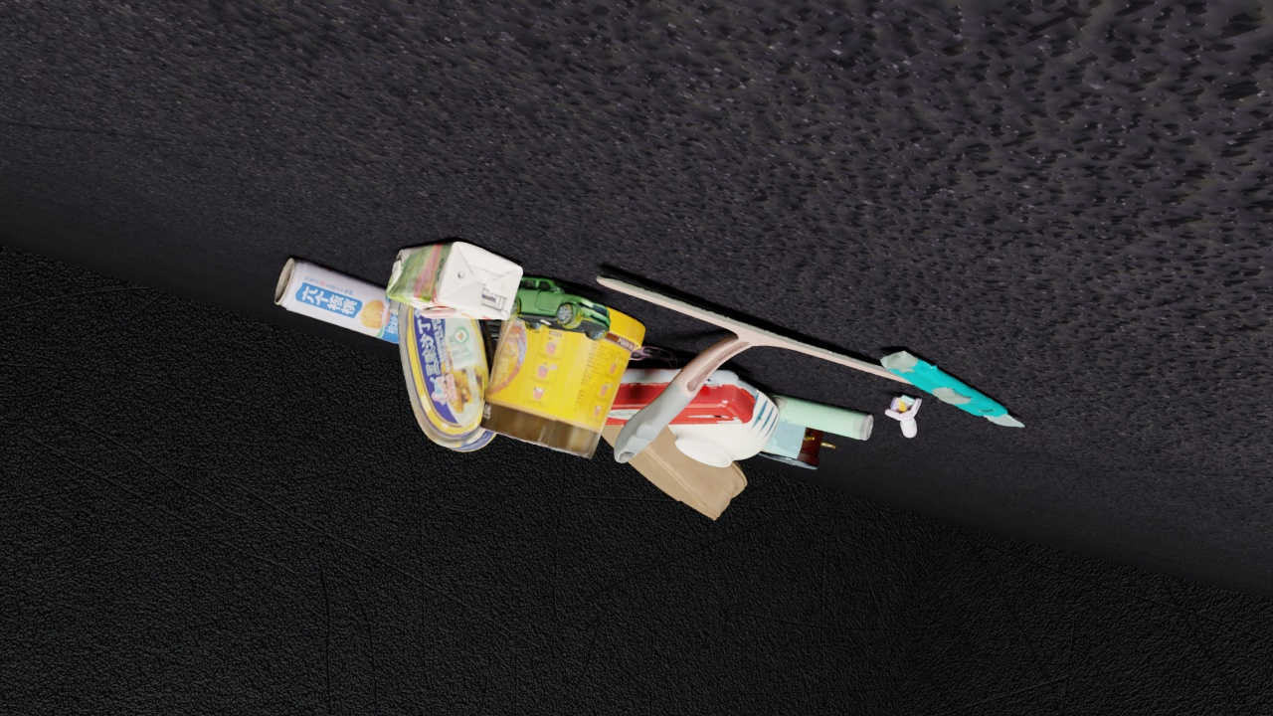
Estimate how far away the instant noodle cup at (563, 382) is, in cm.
72.5
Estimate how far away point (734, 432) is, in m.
0.869
